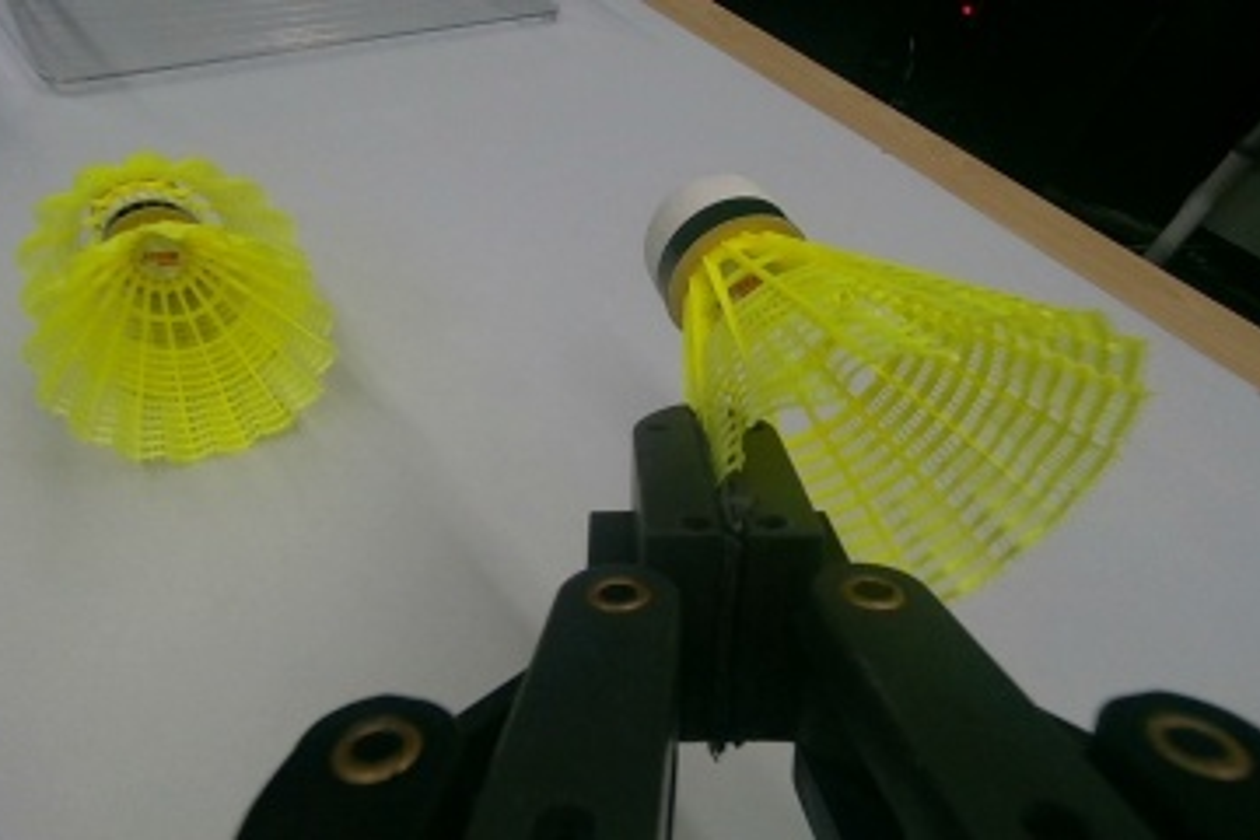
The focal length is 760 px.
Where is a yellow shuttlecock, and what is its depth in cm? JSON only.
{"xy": [176, 348], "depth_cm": 20.1}
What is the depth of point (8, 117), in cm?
27.7
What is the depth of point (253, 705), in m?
0.162
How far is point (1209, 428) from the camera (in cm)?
29.0
